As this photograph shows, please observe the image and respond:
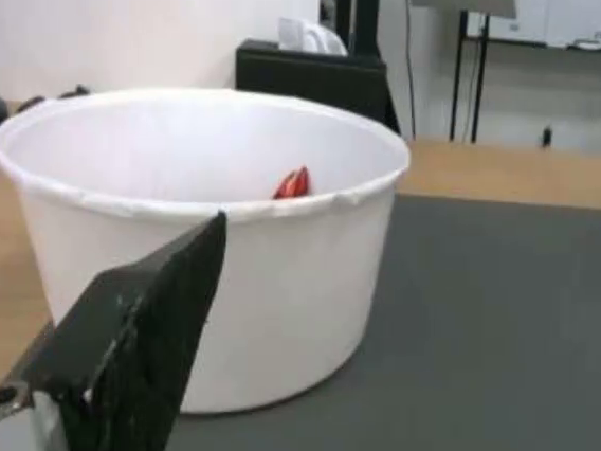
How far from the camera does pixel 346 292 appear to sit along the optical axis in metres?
0.290

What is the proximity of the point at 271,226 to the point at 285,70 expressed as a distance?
1.572 feet

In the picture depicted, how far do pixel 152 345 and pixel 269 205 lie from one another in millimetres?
138

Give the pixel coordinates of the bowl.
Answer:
(190, 218)

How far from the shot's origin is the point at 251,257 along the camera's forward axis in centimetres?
24.7

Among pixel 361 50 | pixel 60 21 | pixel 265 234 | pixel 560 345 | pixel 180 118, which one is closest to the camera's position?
pixel 265 234

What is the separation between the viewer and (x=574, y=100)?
9.814ft

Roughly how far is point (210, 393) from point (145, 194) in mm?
173

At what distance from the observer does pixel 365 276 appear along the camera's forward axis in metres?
0.300

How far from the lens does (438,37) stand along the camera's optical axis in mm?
2925

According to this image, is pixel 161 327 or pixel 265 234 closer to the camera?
pixel 161 327

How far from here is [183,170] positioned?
42.9cm

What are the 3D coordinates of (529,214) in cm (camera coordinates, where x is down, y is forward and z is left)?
(-1.0, 55.8, -26.4)

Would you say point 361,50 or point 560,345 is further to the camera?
point 361,50

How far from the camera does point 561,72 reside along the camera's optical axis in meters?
2.947

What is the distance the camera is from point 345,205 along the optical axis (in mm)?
257

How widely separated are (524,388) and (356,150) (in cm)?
17.5

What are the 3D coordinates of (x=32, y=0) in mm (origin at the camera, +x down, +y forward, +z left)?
(-240, 805, 377)
